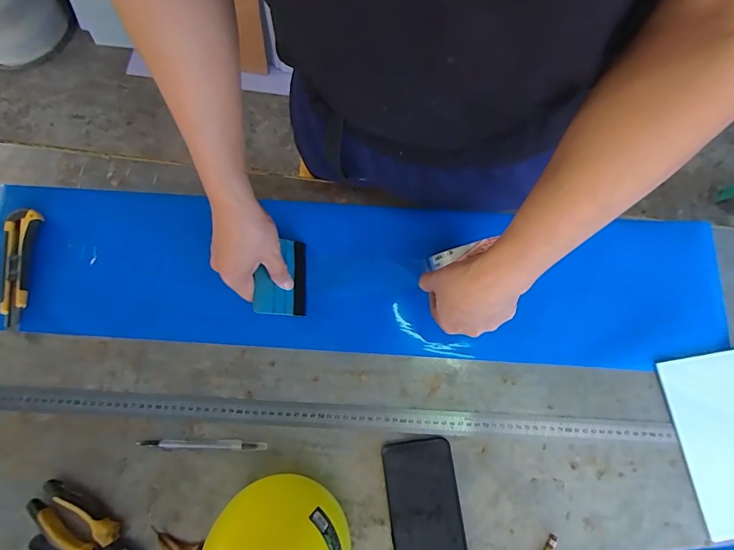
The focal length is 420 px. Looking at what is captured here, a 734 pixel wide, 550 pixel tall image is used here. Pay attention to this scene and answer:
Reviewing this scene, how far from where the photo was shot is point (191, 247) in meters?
0.570

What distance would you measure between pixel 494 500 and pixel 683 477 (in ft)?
0.752

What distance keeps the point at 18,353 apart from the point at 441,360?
1.741ft

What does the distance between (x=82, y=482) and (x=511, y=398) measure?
1.702 ft

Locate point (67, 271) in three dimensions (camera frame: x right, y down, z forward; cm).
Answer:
(-39.1, -0.4, 55.6)

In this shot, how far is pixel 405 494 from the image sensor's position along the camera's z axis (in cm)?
49.3

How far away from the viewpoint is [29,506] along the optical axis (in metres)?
0.478

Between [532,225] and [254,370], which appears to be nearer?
[532,225]

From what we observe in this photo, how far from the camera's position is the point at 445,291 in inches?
16.94

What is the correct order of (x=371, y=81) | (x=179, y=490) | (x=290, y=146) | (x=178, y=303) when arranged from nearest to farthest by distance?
(x=371, y=81), (x=179, y=490), (x=178, y=303), (x=290, y=146)

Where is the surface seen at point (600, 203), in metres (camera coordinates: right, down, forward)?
(0.171, -0.052, 0.310)

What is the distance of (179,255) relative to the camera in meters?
0.569

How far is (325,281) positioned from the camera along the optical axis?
556mm

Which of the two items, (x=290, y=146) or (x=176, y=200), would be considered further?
(x=290, y=146)

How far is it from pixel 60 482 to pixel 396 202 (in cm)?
52.0

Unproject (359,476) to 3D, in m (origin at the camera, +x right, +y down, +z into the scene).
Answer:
(-0.008, 0.238, 0.502)

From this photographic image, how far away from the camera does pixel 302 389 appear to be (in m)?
0.527

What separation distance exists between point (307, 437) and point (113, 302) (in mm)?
306

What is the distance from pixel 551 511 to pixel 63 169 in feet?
2.535

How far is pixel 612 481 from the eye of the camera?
1.638 feet

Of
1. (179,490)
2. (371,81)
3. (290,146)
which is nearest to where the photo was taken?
(371,81)

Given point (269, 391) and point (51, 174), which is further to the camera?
point (51, 174)

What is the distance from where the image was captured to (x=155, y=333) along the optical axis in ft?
1.776
